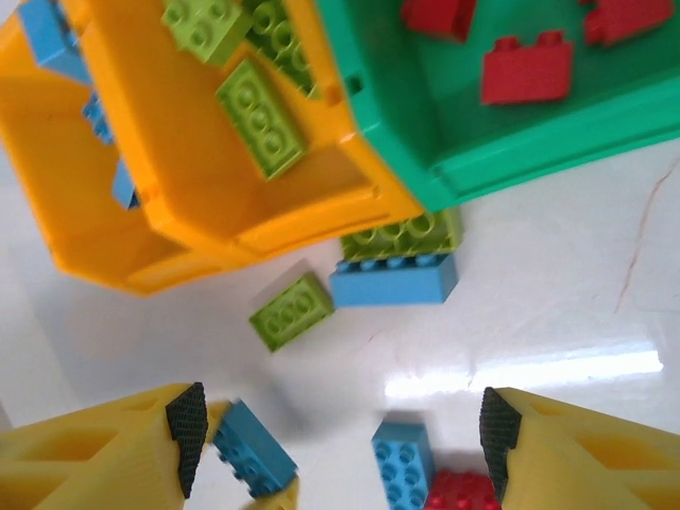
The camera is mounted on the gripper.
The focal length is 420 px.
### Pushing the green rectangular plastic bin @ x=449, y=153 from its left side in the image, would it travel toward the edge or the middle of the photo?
the edge

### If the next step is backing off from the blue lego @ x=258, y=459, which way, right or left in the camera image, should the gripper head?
right

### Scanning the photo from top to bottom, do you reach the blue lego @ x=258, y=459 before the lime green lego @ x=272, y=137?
no

